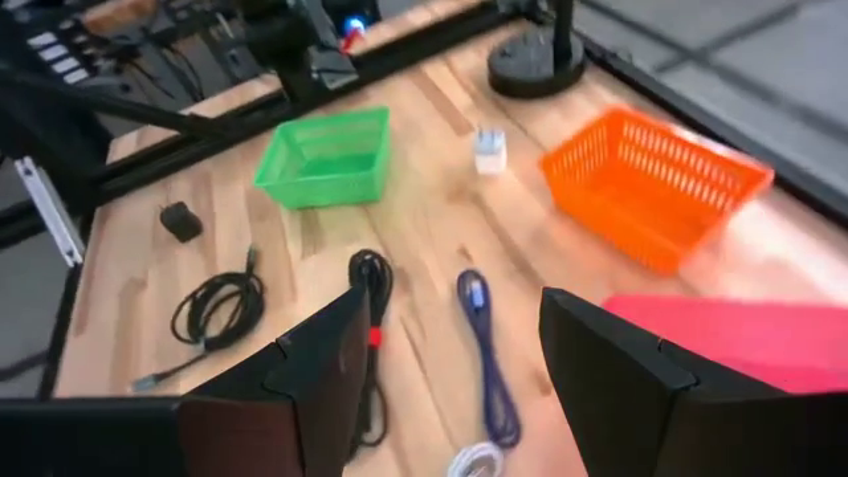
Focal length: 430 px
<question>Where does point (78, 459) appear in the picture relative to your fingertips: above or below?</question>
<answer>below</answer>
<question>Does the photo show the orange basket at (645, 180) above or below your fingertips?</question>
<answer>above</answer>
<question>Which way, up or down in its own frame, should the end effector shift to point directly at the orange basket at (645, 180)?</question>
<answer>down</answer>
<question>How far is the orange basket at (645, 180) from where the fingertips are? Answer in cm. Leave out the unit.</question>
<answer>38.6</answer>
